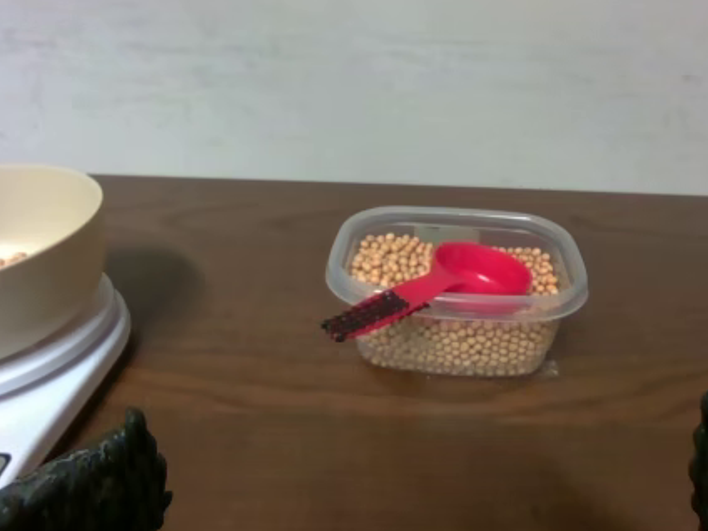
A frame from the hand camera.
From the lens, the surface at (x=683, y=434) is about 29.5 centimeters away.
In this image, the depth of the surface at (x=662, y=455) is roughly 28.3 centimeters.
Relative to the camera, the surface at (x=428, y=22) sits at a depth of 52.6 centimeters.
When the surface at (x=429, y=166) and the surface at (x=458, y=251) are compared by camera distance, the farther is the surface at (x=429, y=166).
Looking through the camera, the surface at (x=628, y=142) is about 56.1 centimeters away.
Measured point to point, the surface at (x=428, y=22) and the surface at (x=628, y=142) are 25.2 centimeters apart.
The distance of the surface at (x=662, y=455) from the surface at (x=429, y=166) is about 39.4 centimeters.
